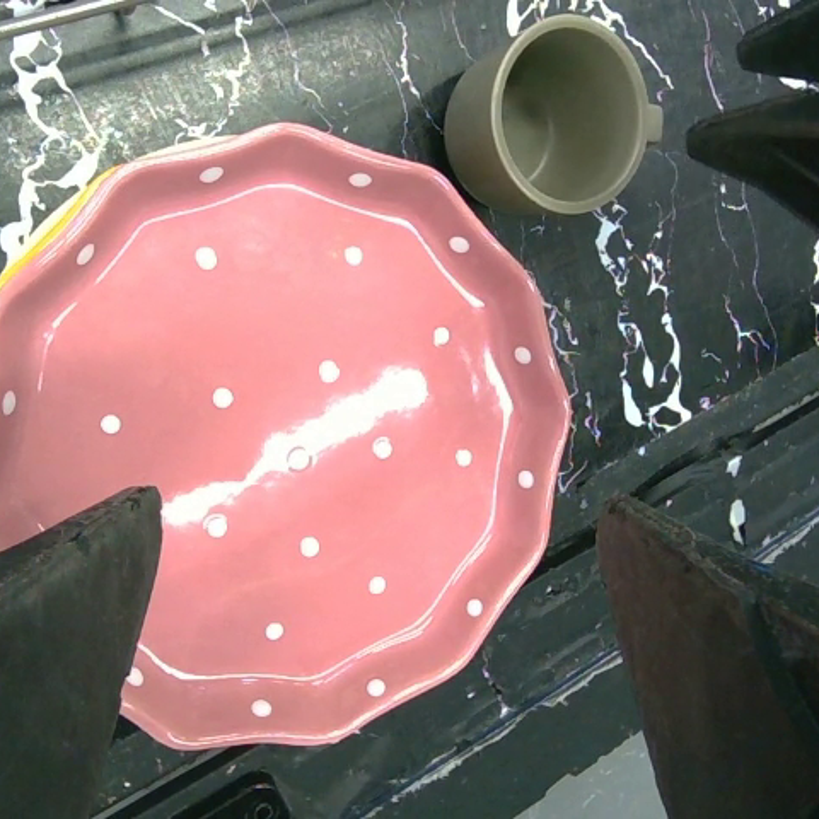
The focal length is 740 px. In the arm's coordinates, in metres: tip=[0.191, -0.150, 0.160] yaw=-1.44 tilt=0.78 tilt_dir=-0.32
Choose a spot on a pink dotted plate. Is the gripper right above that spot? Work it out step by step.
Pink dotted plate: pixel (263, 348)
Spot straight below the gripper: (257, 418)
Offset right in the image ≈ 0.003 m
Offset up in the image ≈ 0.022 m
Image right, in the arm's axes = (cos(yaw), sin(yaw)) = (cos(-1.44), sin(-1.44)) = (0.130, -0.991)
Image up, in the arm's axes = (-sin(yaw), cos(yaw)) = (0.991, 0.130)
Move = offset right × image right + offset up × image up = 0.003 × (0.130, -0.991) + 0.022 × (0.991, 0.130) = (0.022, 0.000) m
Goal = tip + move = (0.191, -0.150) + (0.022, 0.000) = (0.213, -0.150) m
Length of the move = √(0.022² + 0.000²) = 0.022 m
Lined up (within 0.02 m)? 0.022 ≥ 0.02, so no
